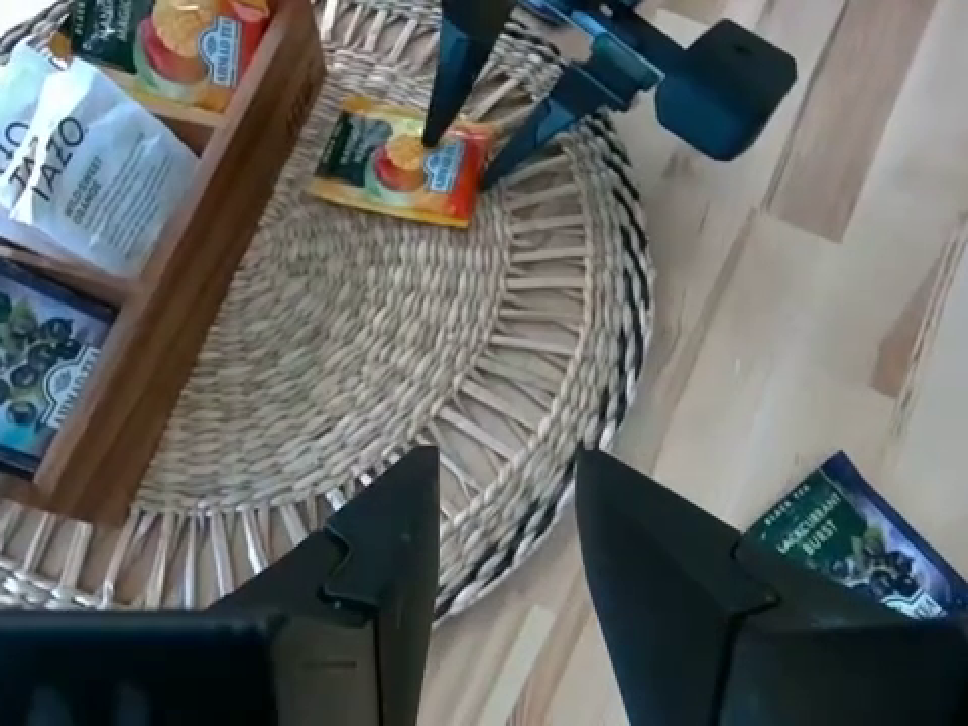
If you ran np.fliplr on the photo, which side would the white sachet @ (51, 150) appear on, left or right?
right
Which border of the frame, left or right, lies furthest from the white sachet @ (51, 150)?
right
